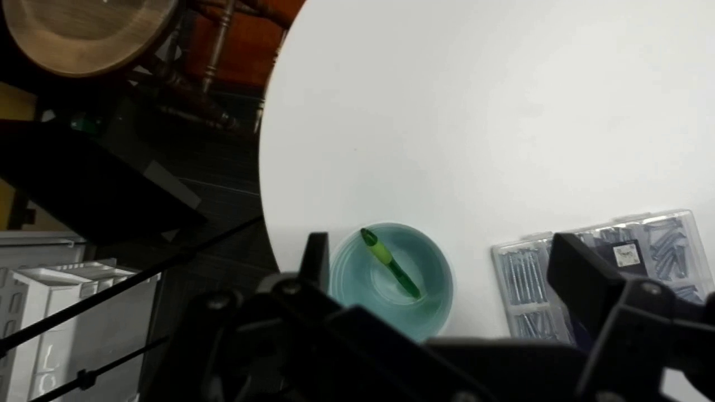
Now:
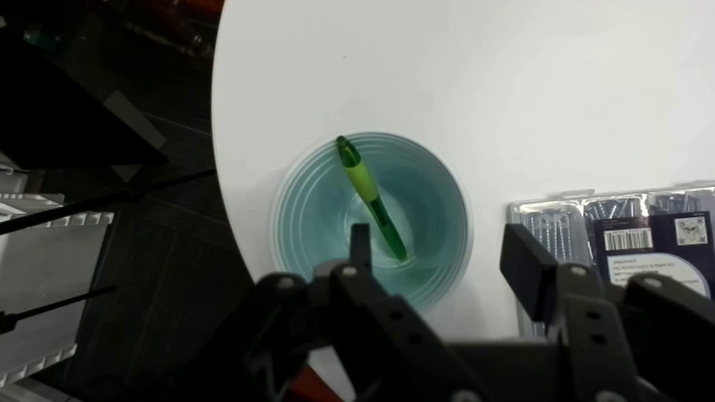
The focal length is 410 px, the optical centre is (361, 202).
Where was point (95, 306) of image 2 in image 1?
[151, 357]
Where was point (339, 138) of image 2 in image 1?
[362, 229]
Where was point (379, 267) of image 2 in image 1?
[399, 305]
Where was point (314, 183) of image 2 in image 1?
[347, 257]
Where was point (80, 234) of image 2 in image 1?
[136, 292]
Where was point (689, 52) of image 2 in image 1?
[609, 121]
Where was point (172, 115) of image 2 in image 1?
[204, 177]
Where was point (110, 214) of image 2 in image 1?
[160, 272]
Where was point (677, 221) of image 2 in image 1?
[615, 248]
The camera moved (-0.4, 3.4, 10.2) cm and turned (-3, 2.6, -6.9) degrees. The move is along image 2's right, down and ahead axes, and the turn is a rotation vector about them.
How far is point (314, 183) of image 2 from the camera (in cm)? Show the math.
In image 1: (347, 257)
Lens distortion: small
With the camera's turn undone = (347, 257) rotated by (3, -2.6, 6.9) degrees = (323, 232)
Disparity in y = 232 - 183 = 49 px
Pixels from centre = 232 - 202 = 30 px
Depth = (focal length · move down - pixels from centre · move ahead) / disparity = (410 · 3.4 - 30 · 10.2) / 49 = (1394 - 306) / 49 = 1088 / 49 = 22.2 cm
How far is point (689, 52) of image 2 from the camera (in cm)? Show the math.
In image 1: (609, 121)
Lens distortion: small
With the camera's turn undone = (609, 121) rotated by (3, -2.6, 6.9) degrees = (596, 130)
Disparity in x = 596 - 689 = -93 px
Pixels from centre = 596 - 361 = 235 px
Depth = (focal length · move right - pixels from centre · move ahead) / disparity = (410 · (-0.4) - 235 · 10.2) / (-93) = (-164 - 2397) / (-93) = -2561 / (-93) = 27.5 cm
